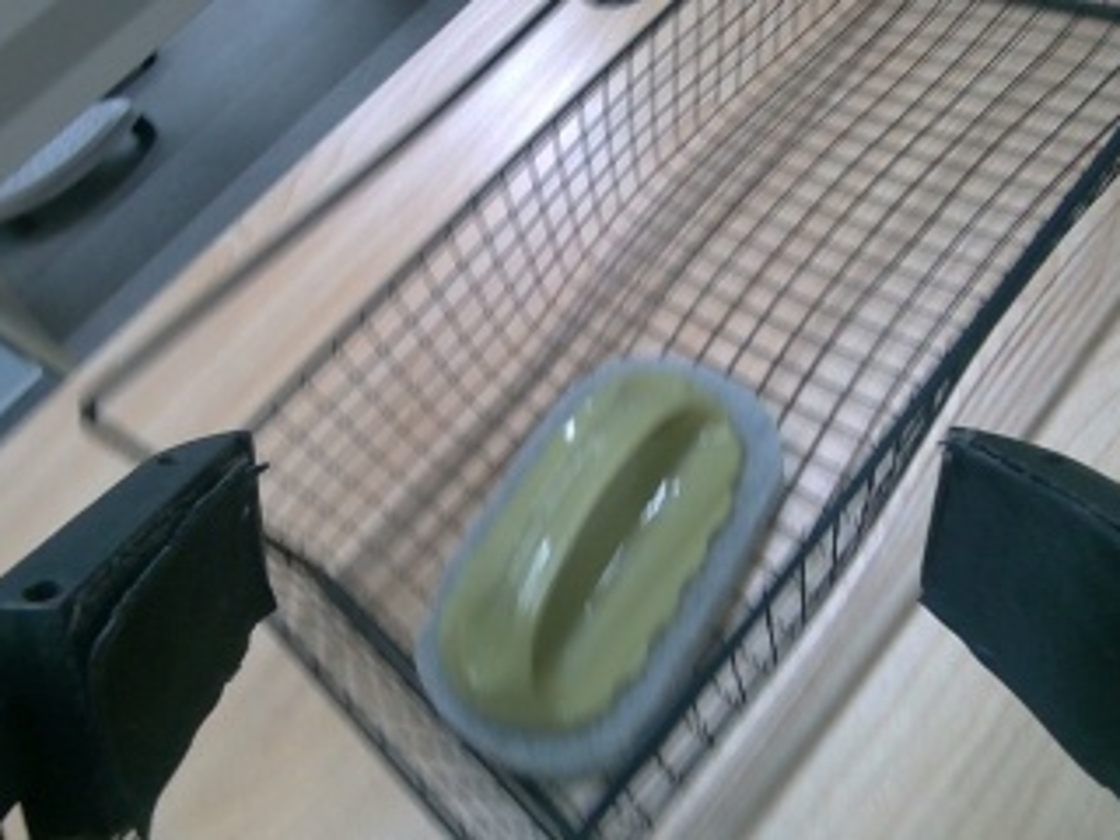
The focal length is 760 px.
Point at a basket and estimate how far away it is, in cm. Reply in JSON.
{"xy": [785, 208], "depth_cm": 29.5}
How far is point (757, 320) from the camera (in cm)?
27.4
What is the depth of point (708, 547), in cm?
21.5
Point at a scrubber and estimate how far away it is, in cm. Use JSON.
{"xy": [596, 568], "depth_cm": 20.6}
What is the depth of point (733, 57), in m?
0.349
